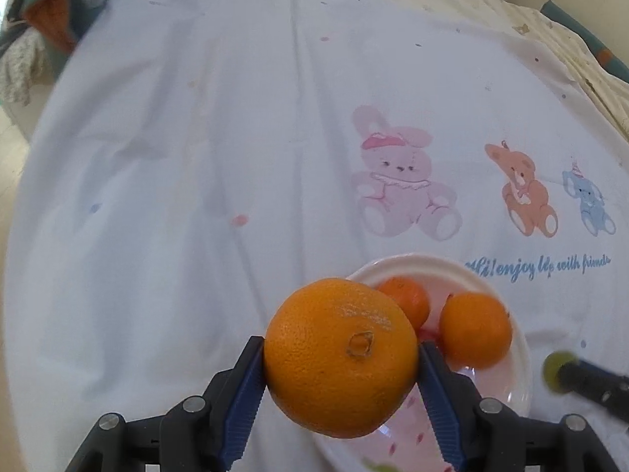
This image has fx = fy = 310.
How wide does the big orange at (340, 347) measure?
About 5.5 cm

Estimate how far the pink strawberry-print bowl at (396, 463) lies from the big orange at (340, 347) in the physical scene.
About 15.6 cm

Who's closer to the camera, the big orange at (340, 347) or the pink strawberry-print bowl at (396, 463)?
The big orange

